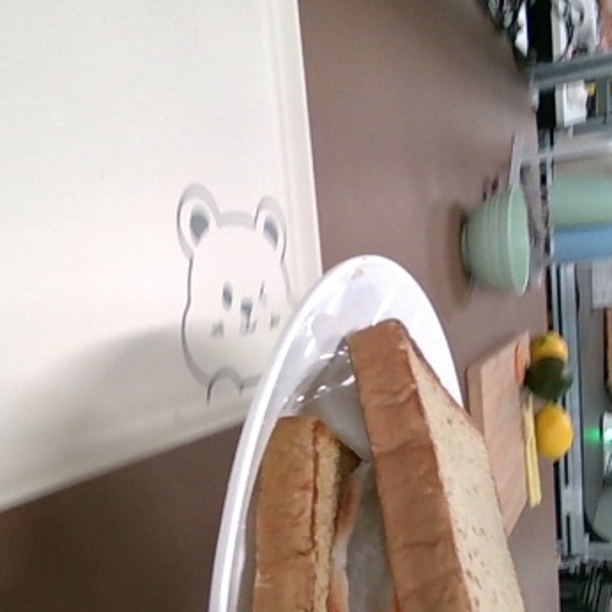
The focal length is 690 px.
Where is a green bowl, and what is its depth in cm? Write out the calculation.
Location: (494, 237)
Endpoints: (496, 195), (496, 287)
Span in pixels = 287 - 195 = 92 px
Real span: about 10.2 cm
Distance = focal length * real span / span in pixels = 690 * 10.2 / 92 = 76.5 cm
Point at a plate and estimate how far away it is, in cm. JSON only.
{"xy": [368, 290], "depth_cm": 22.0}
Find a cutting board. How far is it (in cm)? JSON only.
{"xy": [494, 386], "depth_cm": 84.4}
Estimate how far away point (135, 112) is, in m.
0.285
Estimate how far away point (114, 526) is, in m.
0.269
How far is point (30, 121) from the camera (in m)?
0.237
